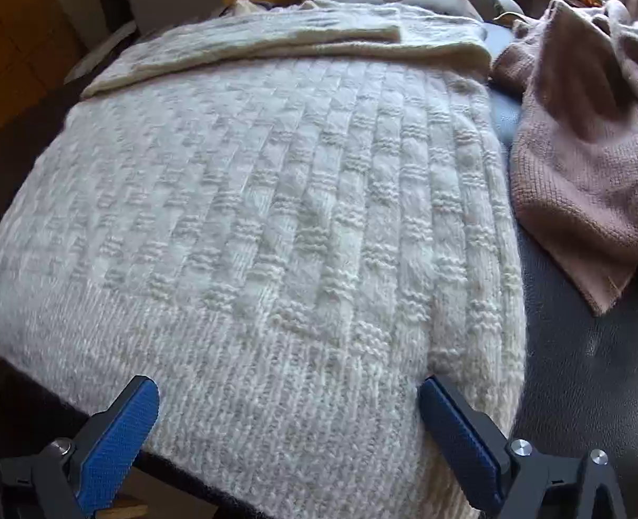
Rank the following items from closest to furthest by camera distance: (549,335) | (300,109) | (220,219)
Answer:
(549,335) → (220,219) → (300,109)

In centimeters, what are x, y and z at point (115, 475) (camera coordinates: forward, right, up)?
(6.1, -5.5, -5.9)

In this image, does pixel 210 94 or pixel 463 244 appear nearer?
pixel 463 244

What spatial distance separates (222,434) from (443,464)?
8.4 cm

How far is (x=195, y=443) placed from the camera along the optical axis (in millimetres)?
106

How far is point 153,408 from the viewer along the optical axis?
96 mm

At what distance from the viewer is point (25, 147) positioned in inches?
14.42

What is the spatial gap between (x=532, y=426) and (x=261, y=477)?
0.378 ft

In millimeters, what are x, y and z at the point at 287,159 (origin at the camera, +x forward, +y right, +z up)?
(187, -18, 60)

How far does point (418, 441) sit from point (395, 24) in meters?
0.342

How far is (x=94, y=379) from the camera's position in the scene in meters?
0.123

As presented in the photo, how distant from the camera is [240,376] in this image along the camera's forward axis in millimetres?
120

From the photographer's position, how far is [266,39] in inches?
10.46

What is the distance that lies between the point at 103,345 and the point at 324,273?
0.382 ft

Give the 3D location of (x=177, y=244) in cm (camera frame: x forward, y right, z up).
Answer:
(16.1, -7.5, 0.9)

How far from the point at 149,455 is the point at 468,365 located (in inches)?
5.38

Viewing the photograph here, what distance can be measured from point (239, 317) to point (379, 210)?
85mm

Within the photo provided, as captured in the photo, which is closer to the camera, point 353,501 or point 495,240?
point 353,501

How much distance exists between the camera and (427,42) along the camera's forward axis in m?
0.243

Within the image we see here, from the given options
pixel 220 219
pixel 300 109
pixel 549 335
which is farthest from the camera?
pixel 300 109

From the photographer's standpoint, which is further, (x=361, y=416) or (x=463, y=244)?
(x=463, y=244)

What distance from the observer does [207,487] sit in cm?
9.7

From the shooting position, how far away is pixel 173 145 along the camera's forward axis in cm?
21.2
